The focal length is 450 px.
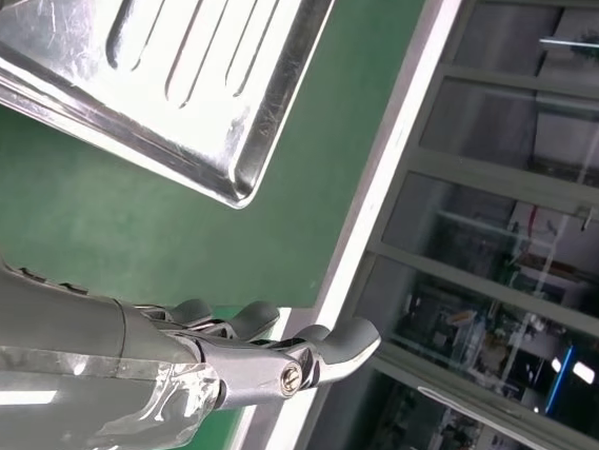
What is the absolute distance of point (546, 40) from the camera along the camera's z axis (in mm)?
2472

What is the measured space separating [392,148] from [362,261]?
64.7 centimetres

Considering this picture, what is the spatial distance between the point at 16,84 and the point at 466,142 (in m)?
2.60

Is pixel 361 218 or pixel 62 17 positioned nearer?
pixel 62 17

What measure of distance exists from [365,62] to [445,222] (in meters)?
2.15

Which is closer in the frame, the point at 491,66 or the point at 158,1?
the point at 158,1

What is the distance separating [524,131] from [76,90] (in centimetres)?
263.4

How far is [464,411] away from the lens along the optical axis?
227.7 centimetres

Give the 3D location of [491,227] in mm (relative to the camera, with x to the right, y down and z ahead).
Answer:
(1010, 11, 2510)

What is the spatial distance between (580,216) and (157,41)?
2438 mm

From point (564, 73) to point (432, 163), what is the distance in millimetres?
777

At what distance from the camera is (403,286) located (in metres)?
2.64

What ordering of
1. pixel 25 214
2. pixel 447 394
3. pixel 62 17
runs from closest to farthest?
pixel 62 17 < pixel 25 214 < pixel 447 394

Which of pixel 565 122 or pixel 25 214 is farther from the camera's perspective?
pixel 565 122

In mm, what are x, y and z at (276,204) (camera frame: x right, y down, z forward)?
(-28, -23, 535)

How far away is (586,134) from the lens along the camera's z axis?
236.3 cm

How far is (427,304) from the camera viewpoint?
2593mm

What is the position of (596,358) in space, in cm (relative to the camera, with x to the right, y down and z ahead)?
(137.4, 62.3, 223.2)

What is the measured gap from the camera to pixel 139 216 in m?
0.37

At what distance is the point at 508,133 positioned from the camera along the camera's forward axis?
98.11 inches

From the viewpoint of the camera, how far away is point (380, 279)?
2.61m

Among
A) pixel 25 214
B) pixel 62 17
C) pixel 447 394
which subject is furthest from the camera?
pixel 447 394

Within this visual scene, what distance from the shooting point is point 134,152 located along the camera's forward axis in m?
0.23
